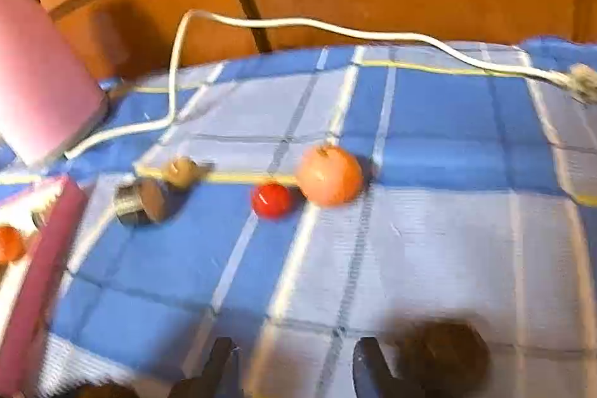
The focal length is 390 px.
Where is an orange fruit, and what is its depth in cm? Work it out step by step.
Pixel: (329, 174)
Endpoints: (298, 183), (360, 166)
Size in pixels = sqrt((360 - 298)^2 + (183 - 166)^2) = 64 px
Actual size ≈ 4.1 cm
Depth = focal length * actual size / size in pixels = 390 * 4.1 / 64 = 25.0 cm
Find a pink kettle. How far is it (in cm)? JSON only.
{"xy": [40, 99], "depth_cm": 35.6}
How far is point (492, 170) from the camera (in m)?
0.23
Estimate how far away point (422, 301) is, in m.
0.20
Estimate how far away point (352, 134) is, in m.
0.29
